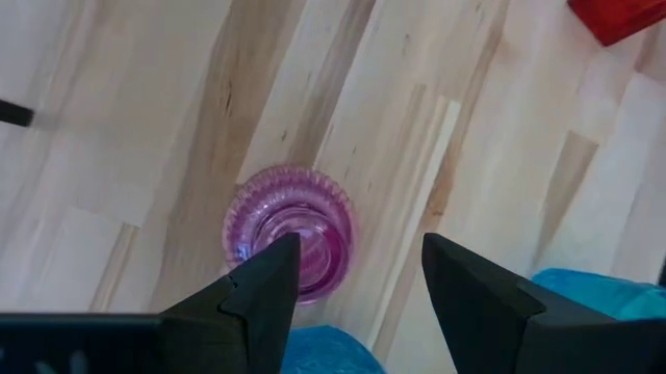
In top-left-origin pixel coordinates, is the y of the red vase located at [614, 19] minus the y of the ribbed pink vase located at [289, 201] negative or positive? Negative.
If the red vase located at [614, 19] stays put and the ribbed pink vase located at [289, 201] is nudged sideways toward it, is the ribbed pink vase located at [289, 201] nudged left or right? Right.
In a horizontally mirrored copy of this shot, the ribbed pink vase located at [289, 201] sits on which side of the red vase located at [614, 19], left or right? Right.
